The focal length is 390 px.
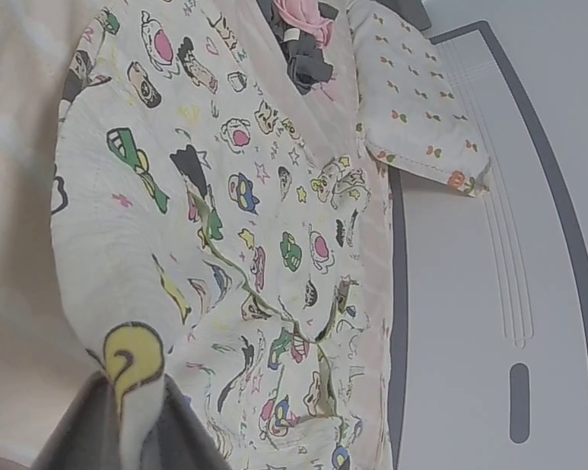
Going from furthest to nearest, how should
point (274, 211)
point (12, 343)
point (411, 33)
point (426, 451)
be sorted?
1. point (411, 33)
2. point (426, 451)
3. point (274, 211)
4. point (12, 343)

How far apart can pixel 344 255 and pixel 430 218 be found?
1.747 ft

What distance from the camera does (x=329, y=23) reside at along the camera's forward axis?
23.88 inches

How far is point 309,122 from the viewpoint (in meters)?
0.623

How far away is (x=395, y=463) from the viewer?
81.8 cm

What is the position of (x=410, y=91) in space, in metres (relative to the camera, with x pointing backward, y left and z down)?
(-1.051, -0.325, -0.361)

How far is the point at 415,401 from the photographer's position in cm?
88.4

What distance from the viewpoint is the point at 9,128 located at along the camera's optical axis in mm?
169

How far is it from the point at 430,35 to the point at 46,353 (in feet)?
5.458

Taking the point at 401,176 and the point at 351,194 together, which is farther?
the point at 401,176

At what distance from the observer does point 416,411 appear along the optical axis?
872 millimetres

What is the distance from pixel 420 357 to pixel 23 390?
2.929 ft

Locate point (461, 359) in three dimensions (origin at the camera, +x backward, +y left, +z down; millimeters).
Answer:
(-891, -374, 268)

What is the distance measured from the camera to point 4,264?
0.163 meters

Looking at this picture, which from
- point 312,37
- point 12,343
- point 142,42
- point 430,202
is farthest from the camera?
point 430,202

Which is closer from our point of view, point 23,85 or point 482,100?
point 23,85

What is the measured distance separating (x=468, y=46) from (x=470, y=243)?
75.3 cm

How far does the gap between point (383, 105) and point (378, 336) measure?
1.704 feet

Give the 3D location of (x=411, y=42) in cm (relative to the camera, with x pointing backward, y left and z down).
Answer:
(-121.4, -40.4, -57.6)

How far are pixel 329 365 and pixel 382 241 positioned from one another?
17.95 inches

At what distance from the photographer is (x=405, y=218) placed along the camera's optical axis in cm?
112.4

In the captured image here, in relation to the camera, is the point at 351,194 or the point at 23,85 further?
the point at 351,194

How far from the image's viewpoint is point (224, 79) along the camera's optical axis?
1.295 feet
